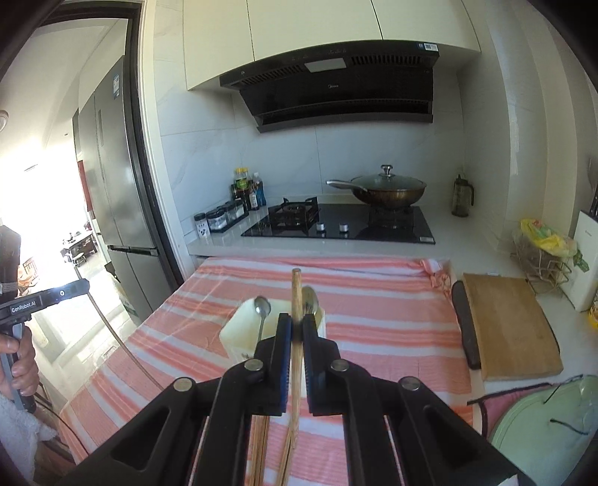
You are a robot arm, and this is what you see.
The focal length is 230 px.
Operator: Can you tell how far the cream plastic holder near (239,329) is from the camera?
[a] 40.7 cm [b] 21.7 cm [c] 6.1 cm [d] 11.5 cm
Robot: [a]
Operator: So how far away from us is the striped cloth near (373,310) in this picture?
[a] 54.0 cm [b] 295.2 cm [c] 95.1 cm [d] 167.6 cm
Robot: [a]
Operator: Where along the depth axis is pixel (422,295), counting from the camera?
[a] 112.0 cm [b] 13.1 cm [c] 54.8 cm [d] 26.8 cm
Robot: [c]
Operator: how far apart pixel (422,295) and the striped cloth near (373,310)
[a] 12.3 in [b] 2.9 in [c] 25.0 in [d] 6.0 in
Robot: [d]
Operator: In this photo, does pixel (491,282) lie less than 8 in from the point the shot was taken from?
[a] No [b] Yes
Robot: [a]
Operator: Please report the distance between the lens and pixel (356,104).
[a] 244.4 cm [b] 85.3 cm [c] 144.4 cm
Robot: [b]
